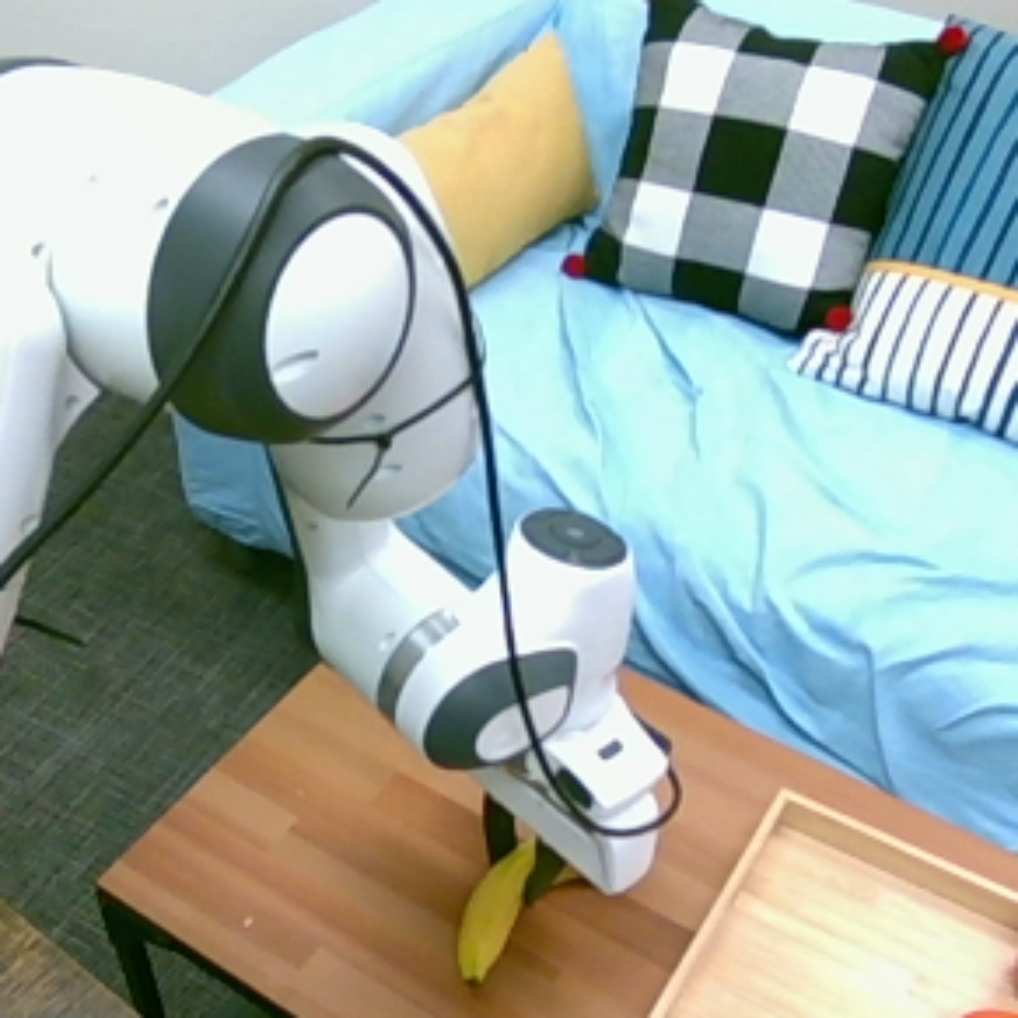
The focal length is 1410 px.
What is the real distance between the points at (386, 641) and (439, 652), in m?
0.04
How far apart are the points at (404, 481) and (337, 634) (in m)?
0.25
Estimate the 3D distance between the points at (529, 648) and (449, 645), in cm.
4.8
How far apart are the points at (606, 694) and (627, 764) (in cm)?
4.9
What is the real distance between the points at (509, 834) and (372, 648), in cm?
27.9
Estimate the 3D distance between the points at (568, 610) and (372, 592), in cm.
12.1
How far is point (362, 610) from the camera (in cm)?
87.3
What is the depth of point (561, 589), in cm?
84.8
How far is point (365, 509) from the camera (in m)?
0.67
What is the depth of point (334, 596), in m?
0.87
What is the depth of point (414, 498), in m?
0.66
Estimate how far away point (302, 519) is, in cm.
80.8
